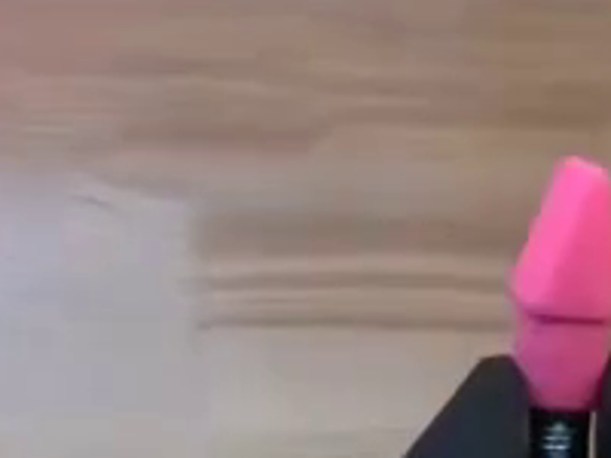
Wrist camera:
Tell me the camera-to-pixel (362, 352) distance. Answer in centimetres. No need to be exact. 16 cm
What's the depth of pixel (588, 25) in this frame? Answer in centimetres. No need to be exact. 15 cm
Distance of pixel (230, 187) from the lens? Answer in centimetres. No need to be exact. 17 cm
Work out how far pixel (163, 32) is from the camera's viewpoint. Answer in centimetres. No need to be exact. 17 cm
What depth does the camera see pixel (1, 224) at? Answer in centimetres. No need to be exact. 18 cm
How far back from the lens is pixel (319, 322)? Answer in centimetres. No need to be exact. 17 cm
